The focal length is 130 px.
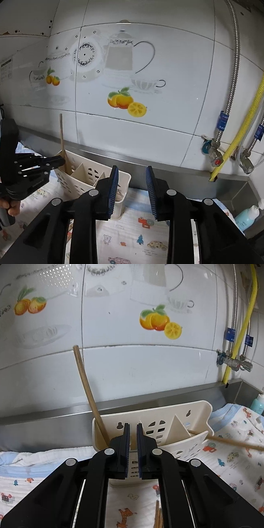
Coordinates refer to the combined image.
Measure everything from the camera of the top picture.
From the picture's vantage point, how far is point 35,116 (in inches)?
14.98

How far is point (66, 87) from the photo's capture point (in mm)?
307

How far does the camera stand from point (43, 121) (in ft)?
1.251

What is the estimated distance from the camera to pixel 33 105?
1.184 feet

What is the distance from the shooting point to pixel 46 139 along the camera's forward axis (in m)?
0.376

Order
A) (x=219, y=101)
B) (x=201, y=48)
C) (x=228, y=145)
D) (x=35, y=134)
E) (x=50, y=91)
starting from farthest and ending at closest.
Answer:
(x=35, y=134) → (x=50, y=91) → (x=228, y=145) → (x=219, y=101) → (x=201, y=48)

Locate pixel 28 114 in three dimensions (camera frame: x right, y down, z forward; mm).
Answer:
(-428, -81, 384)

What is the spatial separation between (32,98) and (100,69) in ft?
1.001

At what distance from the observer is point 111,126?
0.335 metres

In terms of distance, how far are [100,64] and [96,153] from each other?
248mm

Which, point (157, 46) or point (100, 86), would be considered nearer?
point (157, 46)

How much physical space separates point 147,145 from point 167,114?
0.334 ft

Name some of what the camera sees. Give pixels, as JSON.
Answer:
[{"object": "blue soap bottle", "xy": [246, 216]}, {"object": "yellow hose", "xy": [253, 113]}]

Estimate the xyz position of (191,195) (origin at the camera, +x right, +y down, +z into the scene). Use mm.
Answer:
(210, 220, 358)

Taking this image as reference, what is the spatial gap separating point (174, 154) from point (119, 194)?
0.183 metres

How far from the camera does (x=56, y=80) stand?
303 millimetres

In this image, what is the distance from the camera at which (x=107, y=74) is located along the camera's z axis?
0.275m

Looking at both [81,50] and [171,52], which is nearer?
[171,52]
